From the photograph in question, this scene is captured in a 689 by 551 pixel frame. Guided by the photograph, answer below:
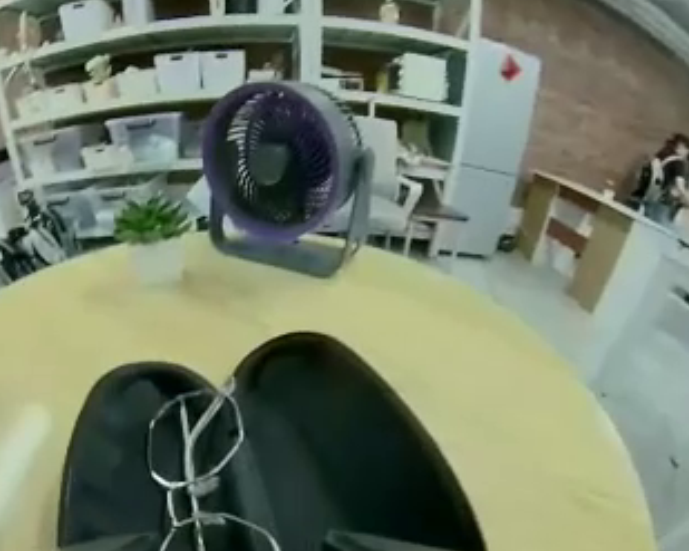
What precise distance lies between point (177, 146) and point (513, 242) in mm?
2909

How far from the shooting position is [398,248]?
2.522m

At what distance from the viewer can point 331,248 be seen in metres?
0.373

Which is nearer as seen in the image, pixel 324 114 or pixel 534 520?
pixel 534 520

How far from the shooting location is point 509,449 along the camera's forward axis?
0.598 ft

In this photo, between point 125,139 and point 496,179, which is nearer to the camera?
point 125,139

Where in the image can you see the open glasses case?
(364, 453)

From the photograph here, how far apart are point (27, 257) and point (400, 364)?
2050 millimetres

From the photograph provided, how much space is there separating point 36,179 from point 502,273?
338.7cm

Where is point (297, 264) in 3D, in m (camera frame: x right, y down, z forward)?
(-0.045, -0.012, 0.337)

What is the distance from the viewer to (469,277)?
243.9cm

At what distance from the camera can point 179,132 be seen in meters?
1.890

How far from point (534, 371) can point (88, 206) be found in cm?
246.9

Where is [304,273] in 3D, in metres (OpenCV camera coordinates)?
(-0.038, -0.003, 0.332)

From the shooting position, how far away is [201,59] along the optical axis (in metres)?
1.756

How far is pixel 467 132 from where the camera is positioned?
2304 mm

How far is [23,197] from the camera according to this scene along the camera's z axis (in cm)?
155.3
